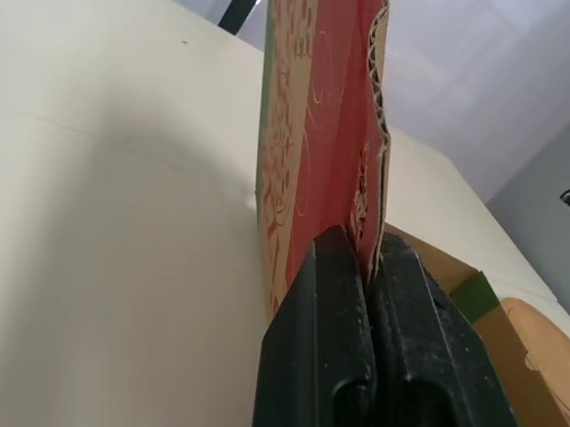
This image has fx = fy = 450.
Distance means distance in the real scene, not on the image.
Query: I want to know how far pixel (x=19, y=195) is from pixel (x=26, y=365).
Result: Roughly 9.9 cm in a straight line.
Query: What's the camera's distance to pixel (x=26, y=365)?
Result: Around 18.9 cm.
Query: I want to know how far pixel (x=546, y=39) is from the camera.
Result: Approximately 84.3 cm.
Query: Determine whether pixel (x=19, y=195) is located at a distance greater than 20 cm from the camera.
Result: Yes
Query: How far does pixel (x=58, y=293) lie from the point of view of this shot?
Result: 22.0 cm, roughly.
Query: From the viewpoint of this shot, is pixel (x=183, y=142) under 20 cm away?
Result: No
